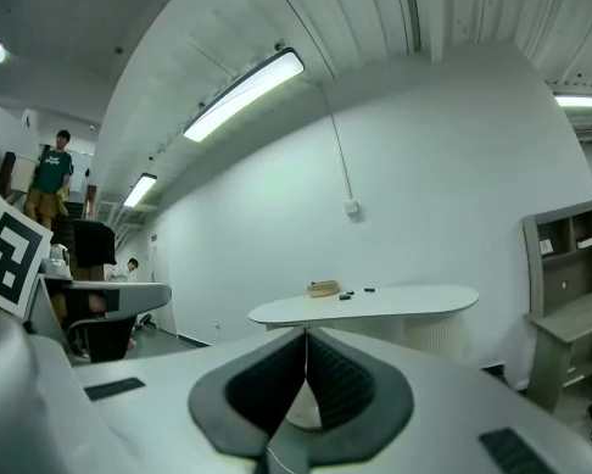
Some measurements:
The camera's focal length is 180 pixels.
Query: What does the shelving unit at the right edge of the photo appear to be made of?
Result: The shelving unit appears to be made of wood or a wood-like material.
Query: Which of the table at (364, 305) and the spot at pixel (255, 124) is the camera farther from?
Result: the spot at pixel (255, 124)
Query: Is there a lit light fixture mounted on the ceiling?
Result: Yes, there is.
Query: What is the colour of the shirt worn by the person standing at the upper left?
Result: Dark green.
